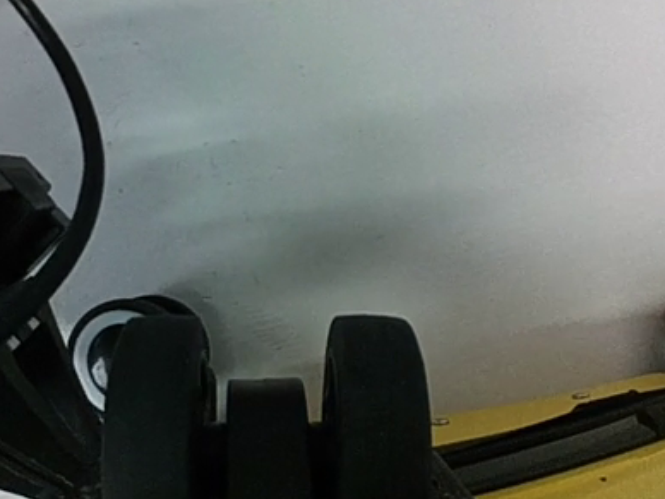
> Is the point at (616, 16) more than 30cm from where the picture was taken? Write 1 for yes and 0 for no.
1
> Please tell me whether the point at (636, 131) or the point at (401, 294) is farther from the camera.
the point at (636, 131)
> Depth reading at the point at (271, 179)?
about 30.1cm
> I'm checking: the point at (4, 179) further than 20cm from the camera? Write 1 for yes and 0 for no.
0
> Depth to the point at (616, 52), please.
about 37.5cm
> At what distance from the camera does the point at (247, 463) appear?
about 8.2cm
